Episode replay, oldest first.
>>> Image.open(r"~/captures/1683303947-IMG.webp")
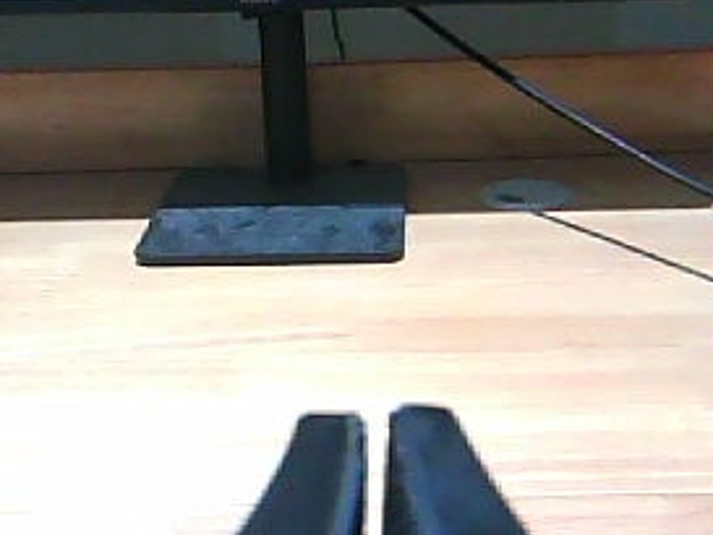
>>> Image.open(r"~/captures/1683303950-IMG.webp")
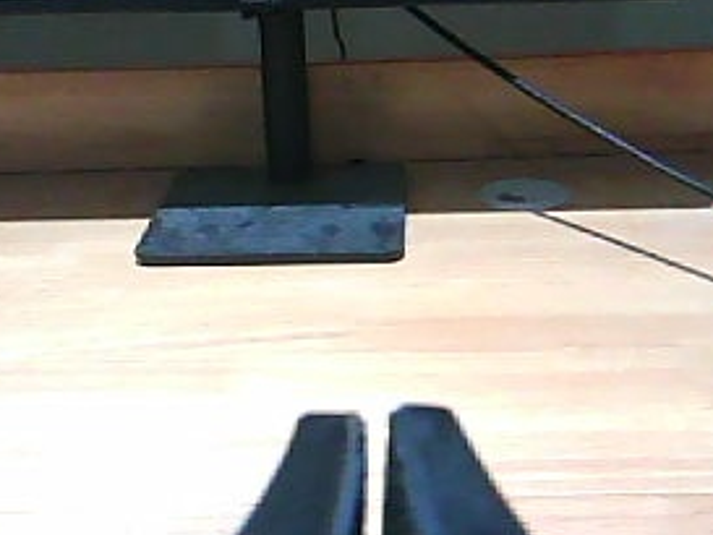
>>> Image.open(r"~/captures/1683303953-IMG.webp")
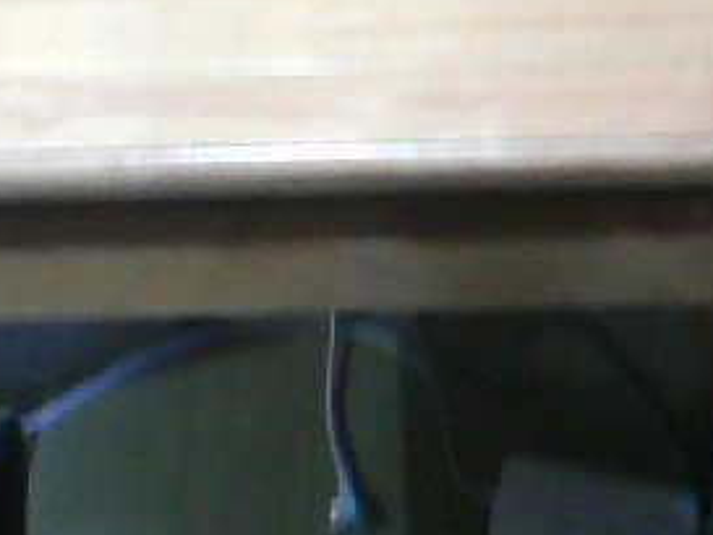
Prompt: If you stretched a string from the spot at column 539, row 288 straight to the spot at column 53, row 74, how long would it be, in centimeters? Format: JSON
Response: {"value_cm": 21.7}

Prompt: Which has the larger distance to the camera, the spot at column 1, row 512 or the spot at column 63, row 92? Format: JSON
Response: {"value": "spot at column 63, row 92"}

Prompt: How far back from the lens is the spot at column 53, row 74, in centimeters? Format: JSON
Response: {"value_cm": 50.1}

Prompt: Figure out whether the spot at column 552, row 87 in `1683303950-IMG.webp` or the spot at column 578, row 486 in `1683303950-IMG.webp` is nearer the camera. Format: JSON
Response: {"value": "spot at column 578, row 486 in `1683303950-IMG.webp`"}

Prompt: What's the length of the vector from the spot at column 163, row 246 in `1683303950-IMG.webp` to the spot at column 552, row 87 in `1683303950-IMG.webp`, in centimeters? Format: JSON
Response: {"value_cm": 34.0}

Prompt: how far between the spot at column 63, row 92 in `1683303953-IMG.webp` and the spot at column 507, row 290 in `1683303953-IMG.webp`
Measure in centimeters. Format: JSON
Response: {"value_cm": 20.0}

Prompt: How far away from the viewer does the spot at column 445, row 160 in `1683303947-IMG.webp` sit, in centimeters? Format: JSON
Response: {"value_cm": 99.7}

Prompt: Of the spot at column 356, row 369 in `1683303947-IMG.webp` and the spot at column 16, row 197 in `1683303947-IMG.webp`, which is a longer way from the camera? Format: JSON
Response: {"value": "spot at column 16, row 197 in `1683303947-IMG.webp`"}

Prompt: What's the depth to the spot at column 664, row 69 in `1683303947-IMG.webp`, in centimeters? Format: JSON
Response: {"value_cm": 98.5}

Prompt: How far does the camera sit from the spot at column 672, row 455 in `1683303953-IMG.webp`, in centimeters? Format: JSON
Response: {"value_cm": 121.4}

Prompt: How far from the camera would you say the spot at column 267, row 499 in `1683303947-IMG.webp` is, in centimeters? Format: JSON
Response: {"value_cm": 9.9}

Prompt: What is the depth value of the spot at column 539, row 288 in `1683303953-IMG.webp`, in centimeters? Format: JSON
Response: {"value_cm": 54.7}

